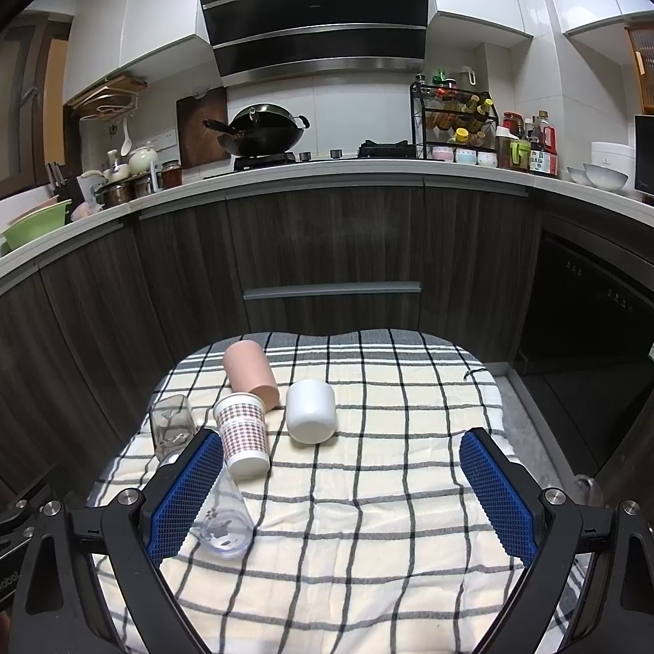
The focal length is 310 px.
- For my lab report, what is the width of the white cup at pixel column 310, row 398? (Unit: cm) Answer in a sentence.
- The width of the white cup at pixel column 310, row 398 is 6.3 centimetres.
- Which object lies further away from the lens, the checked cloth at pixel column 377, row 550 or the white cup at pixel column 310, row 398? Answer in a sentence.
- Comparing the white cup at pixel column 310, row 398 and the checked cloth at pixel column 377, row 550, the more distant object is the white cup.
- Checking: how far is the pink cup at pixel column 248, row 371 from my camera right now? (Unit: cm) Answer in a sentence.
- The depth of the pink cup at pixel column 248, row 371 is 44.4 centimetres.
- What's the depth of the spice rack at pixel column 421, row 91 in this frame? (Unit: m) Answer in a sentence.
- From the viewpoint of this photo, the spice rack at pixel column 421, row 91 is 0.924 metres away.
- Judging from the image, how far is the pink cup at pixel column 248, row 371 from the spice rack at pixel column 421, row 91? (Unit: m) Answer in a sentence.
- The estimated distance from the spice rack at pixel column 421, row 91 to the pink cup at pixel column 248, row 371 is 1.271 metres.
